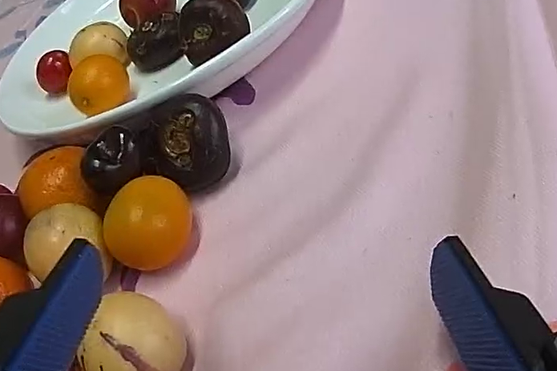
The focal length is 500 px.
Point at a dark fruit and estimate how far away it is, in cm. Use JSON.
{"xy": [214, 20], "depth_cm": 26.0}
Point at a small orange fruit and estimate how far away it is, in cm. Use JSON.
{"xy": [98, 82], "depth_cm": 26.5}
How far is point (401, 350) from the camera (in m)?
0.137
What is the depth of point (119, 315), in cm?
15.1
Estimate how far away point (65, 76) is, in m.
0.321
